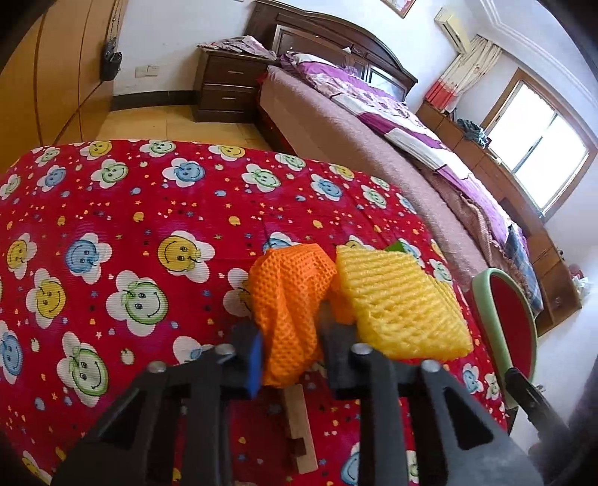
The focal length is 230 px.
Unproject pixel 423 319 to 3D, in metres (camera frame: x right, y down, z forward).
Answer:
(0.063, 0.036, 0.098)

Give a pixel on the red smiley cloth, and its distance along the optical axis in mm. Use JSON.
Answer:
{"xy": [142, 232], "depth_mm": 131}

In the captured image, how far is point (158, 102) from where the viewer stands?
1228 mm

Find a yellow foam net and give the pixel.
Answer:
[396,310]

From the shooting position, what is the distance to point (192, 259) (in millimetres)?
136

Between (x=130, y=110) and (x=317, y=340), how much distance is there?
1.900m

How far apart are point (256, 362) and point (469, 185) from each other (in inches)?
58.87

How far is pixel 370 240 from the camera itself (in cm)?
21.7

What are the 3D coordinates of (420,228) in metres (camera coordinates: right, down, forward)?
(0.169, -0.025, 0.279)

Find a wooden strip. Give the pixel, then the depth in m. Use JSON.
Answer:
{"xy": [299, 430], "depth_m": 0.090}

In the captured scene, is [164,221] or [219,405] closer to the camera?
[219,405]

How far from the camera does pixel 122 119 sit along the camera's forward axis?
1.041 metres

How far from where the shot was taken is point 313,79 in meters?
1.100

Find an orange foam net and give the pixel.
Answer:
[290,307]

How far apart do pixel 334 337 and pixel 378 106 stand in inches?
67.61

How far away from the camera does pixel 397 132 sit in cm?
87.9

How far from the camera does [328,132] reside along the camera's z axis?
2.925 ft

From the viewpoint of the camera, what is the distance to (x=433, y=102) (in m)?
2.312

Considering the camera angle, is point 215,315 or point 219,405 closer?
point 219,405

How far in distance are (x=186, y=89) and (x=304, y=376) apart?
189.0 centimetres

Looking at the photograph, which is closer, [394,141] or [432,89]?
[394,141]
